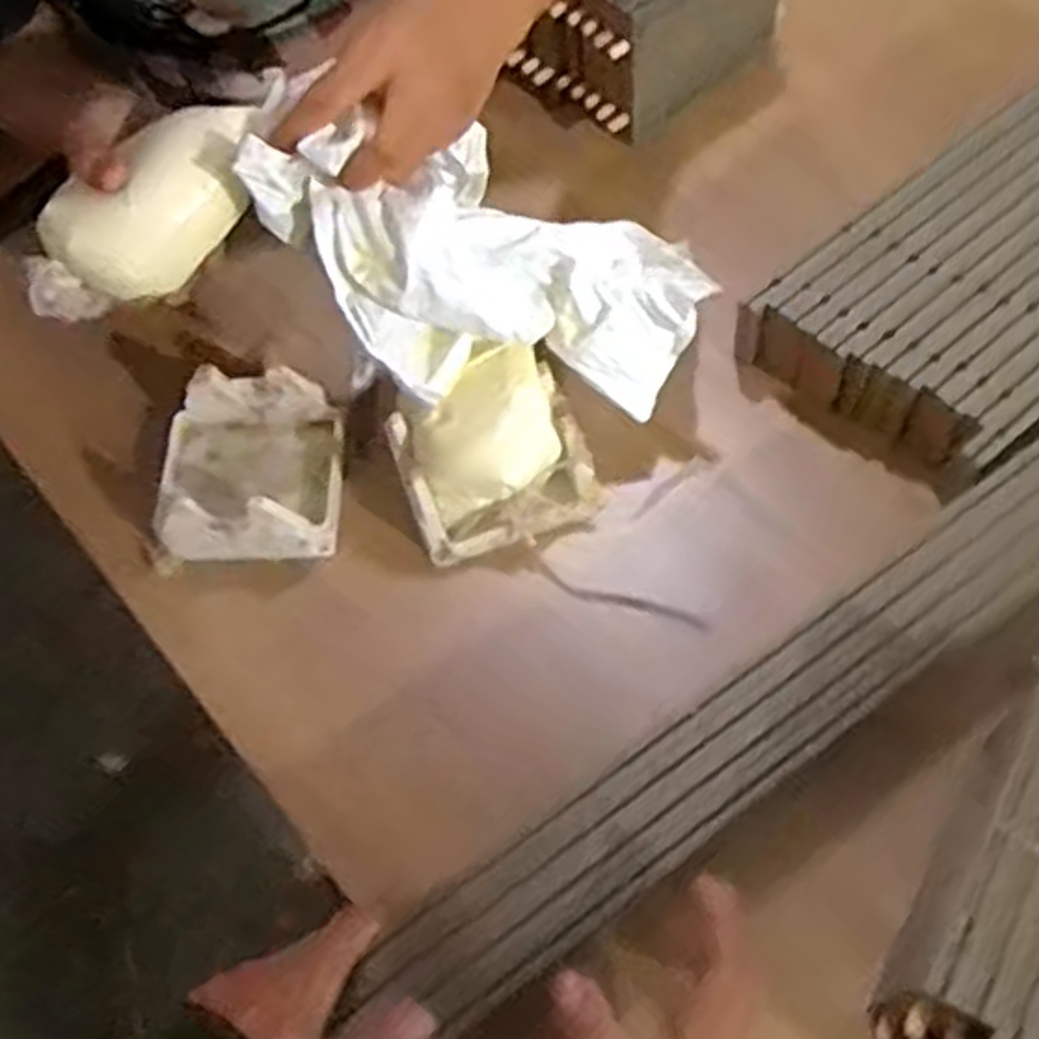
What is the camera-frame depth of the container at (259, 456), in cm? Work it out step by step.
Edges: (210, 364), (210, 561)
Physical size across the line of sight ≈ 12.2 cm
Apparent size = 561 - 364 = 197 px
Focal length ≈ 1060 px
Depth = focal length × physical size / apparent size = 1060 × 12.2 / 197 = 65.6 cm
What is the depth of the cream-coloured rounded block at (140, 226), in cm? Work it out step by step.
Edges: (28, 277), (248, 127)
Physical size across the line of sight ≈ 14.2 cm
Apparent size = √((248 - 28)² + (277 - 127)²) = 266 px
Depth = focal length × physical size / apparent size = 1060 × 14.2 / 266 = 56.6 cm
